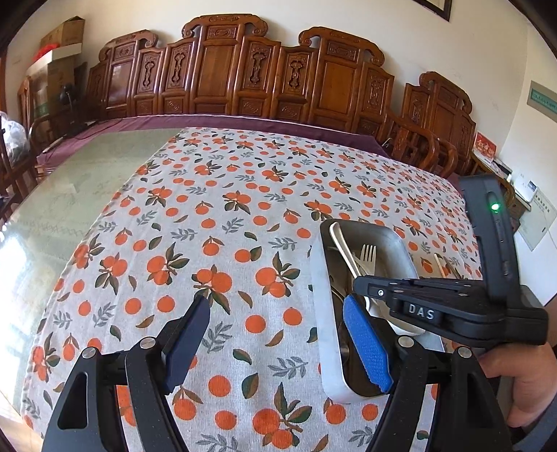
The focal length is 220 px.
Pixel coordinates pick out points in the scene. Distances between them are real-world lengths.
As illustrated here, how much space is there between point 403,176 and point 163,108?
1.348 m

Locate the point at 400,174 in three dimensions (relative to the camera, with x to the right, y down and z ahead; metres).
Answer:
(0.367, -0.162, 0.593)

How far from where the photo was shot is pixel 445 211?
0.488m

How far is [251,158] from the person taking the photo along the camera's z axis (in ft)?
1.602

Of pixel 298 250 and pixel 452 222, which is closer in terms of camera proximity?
pixel 298 250

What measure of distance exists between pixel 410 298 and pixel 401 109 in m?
1.478

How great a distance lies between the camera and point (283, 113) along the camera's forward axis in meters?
1.173

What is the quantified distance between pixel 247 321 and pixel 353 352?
11.7 centimetres

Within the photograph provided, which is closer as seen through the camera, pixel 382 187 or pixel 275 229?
pixel 275 229

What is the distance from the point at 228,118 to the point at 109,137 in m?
0.662

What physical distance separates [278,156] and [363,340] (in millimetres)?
482

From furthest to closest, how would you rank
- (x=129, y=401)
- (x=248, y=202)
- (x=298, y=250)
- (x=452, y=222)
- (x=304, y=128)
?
(x=304, y=128), (x=452, y=222), (x=248, y=202), (x=298, y=250), (x=129, y=401)

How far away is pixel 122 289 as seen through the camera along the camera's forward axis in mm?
210

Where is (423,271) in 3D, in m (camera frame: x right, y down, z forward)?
(0.240, 0.072, 0.306)

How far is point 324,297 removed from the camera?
0.205 metres

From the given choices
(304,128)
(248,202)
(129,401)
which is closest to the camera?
(129,401)

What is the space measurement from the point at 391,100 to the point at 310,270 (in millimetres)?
1354

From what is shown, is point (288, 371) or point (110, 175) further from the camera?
point (110, 175)

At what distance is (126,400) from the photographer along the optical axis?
4.77 inches

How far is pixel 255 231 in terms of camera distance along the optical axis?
0.315m

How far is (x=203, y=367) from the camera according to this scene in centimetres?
17.0

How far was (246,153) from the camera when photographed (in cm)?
50.7

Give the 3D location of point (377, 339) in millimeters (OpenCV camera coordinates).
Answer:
(41, 46, 77)
